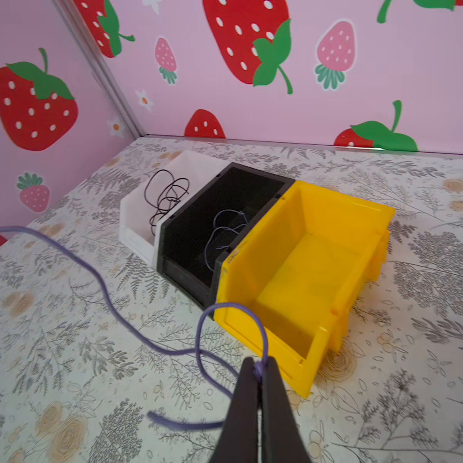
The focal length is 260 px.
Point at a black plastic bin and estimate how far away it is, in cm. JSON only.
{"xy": [242, 188], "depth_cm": 40.9}
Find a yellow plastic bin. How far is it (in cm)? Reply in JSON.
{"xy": [299, 267], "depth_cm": 33.4}
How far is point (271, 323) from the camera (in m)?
0.295
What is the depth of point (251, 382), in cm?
8.0
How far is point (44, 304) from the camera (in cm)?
41.6
